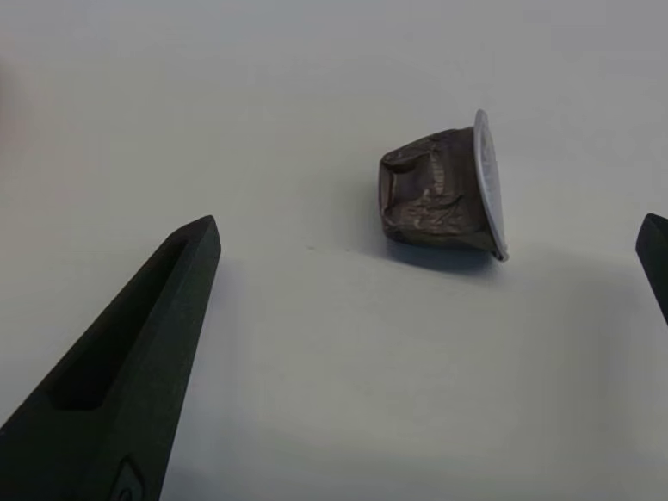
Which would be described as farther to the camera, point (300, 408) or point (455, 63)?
point (455, 63)

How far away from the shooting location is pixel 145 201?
0.151 meters

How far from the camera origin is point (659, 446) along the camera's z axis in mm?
120

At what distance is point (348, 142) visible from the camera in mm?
156

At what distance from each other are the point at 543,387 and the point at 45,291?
0.401 feet

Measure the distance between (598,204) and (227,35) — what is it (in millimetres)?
120

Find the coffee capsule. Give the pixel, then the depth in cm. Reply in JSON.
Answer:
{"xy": [442, 190], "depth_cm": 12.5}

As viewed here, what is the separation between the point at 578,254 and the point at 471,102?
5.4cm

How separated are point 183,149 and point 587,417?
0.409 ft

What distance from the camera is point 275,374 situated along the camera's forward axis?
13.1cm

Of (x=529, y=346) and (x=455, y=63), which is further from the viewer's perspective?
(x=455, y=63)

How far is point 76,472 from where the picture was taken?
2.65 inches

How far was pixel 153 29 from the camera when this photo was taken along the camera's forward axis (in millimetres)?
174

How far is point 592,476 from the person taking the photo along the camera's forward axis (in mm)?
118

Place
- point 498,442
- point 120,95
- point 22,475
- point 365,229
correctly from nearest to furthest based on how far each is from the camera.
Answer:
point 22,475
point 498,442
point 365,229
point 120,95

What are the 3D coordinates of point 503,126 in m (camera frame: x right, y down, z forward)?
(0.049, -0.036, 0.156)

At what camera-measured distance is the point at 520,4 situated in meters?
0.174

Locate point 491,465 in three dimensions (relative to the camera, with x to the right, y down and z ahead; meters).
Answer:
(0.035, 0.048, 0.121)
